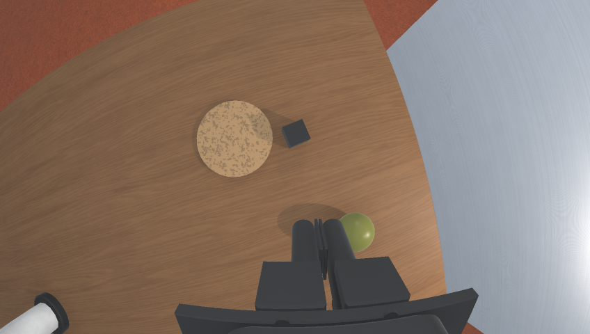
> What depth would a depth sensor at the camera report for the coaster located at (234, 138)?
The coaster located at (234, 138) sits about 34.2 centimetres away.
> Camera distance of the ball located at (358, 230)?
Looks like 30.8 centimetres.
> The spot at (72, 237) is it farther from camera than the spot at (474, 227)?
no
> Let me know the depth of the cube located at (296, 133).
Around 32.6 centimetres.
> Does the spot at (165, 273) sit beyond the 50 centimetres mark from the camera?
no
> Could you tell me how far apart the ball located at (358, 230) and the cube located at (296, 133) really are?
Straight line: 14.4 centimetres.
> Depth estimate for the spot at (78, 252), please.
Looks like 31.4 centimetres.
